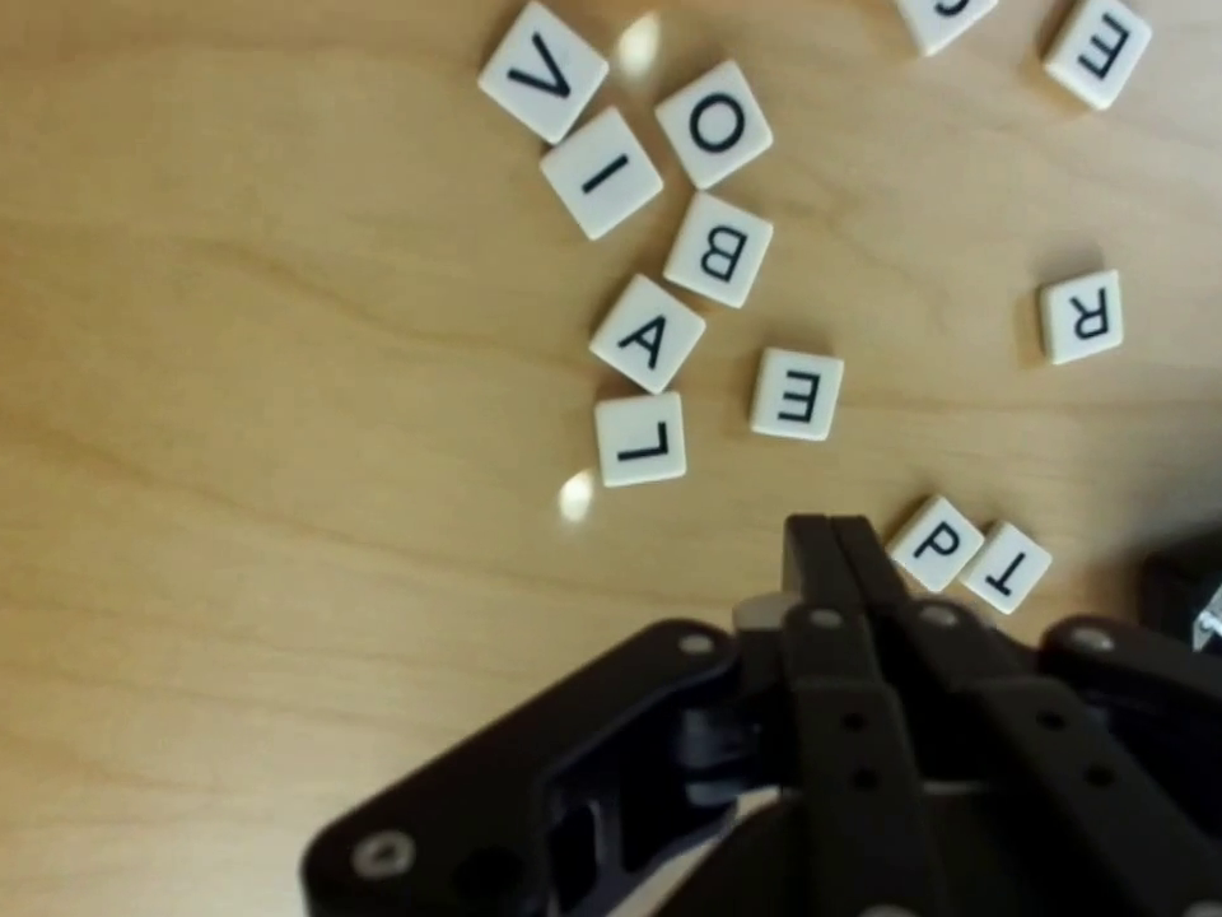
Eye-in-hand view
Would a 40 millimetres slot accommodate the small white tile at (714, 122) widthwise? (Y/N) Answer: Y
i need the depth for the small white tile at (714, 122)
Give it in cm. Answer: It's about 18.6 centimetres away.
